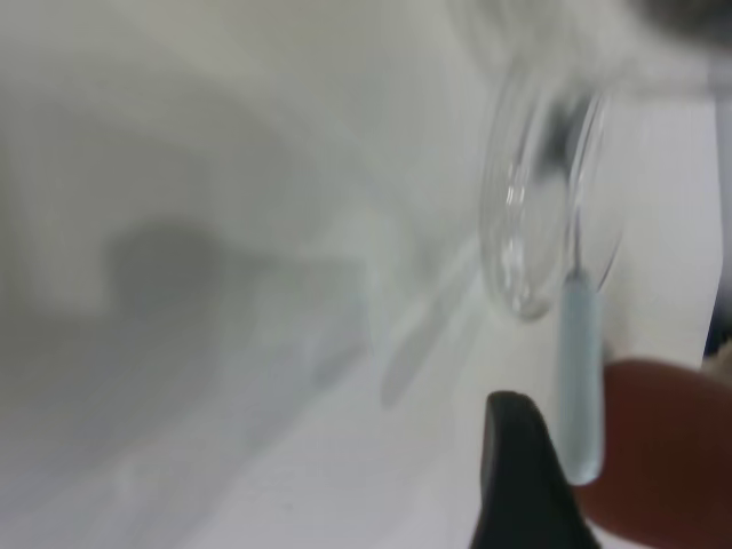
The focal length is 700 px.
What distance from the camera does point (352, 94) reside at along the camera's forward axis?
0.14m

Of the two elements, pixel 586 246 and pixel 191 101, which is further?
pixel 586 246

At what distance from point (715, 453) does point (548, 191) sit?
162mm

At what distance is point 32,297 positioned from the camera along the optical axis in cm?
9.2

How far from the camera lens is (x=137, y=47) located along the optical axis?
97 millimetres

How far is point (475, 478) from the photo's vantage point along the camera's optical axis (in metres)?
0.26

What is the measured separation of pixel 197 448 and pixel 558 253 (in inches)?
7.64

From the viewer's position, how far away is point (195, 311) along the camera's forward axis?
11.8 cm

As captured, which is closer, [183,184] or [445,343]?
[183,184]

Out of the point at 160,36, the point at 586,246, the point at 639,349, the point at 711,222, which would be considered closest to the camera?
the point at 160,36

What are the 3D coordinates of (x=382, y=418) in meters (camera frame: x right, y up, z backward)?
(0.002, -0.036, -0.185)

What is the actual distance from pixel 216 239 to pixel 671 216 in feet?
1.50

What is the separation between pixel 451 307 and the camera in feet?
0.68

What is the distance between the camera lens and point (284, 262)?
0.447ft

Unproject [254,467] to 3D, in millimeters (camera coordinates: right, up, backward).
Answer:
(-24, -37, -142)

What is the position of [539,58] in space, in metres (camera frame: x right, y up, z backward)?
(0.052, 0.070, -0.220)

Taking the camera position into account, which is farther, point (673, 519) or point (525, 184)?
point (673, 519)

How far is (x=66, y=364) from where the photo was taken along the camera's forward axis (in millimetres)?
99

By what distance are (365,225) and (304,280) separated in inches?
0.91

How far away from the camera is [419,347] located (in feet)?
0.64

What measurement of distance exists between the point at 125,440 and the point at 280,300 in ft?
0.13

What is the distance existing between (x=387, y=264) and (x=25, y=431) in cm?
9.3

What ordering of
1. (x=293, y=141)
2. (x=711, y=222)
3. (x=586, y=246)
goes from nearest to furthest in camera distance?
(x=293, y=141), (x=586, y=246), (x=711, y=222)
